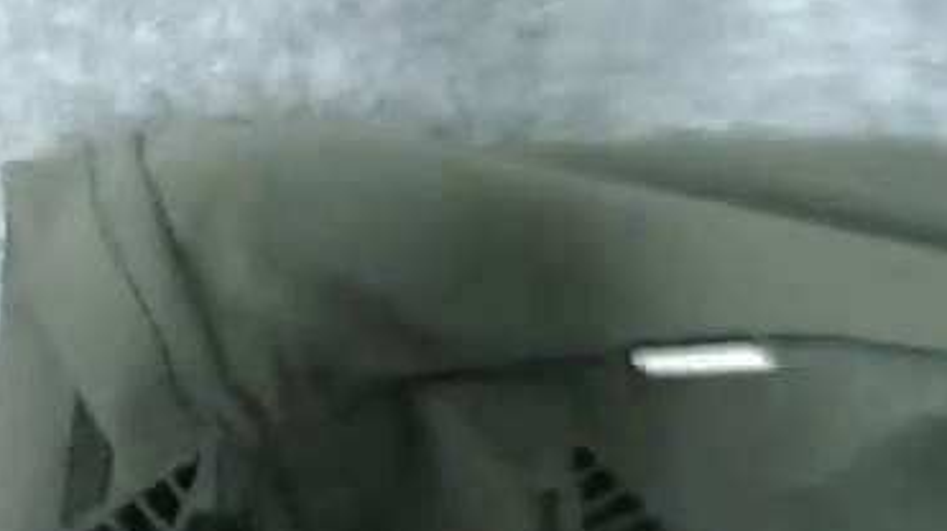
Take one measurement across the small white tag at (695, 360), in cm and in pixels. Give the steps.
Physical span ≈ 1.8 cm
Edges: (631, 364), (774, 357)
Span in pixels = √((774 − 631)² + (364 − 357)²) = 143 px
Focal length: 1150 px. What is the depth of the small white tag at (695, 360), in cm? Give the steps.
Depth = focal length × physical span ÷ span in pixels = 1150 × 1.8 ÷ 143 = 14.5 cm
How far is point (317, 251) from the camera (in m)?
0.155
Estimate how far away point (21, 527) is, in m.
0.152
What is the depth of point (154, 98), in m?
0.176
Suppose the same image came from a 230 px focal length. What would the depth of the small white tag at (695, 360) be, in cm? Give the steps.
Depth = focal length × physical span ÷ span in pixels = 230 × 1.8 ÷ 143 = 2.9 cm
